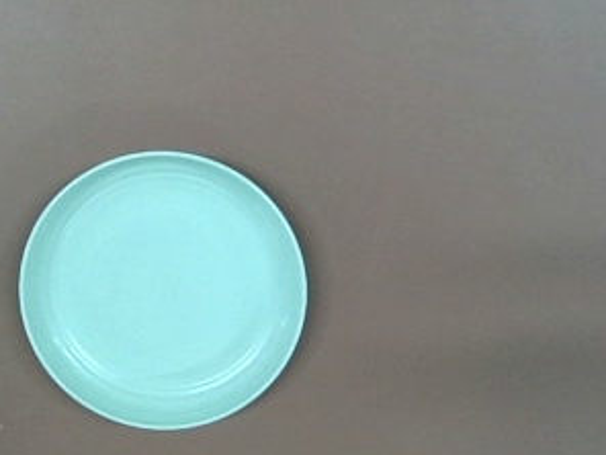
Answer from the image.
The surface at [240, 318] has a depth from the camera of 57.1 centimetres.
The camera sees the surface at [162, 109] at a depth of 54.8 centimetres.
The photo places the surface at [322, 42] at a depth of 54.8 centimetres.
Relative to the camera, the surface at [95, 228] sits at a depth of 55.1 centimetres.
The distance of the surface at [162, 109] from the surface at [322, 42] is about 12.0 centimetres.
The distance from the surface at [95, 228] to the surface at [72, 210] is 2.1 centimetres.
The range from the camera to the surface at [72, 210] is 54.2 centimetres.
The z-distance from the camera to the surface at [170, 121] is 55.0 centimetres.
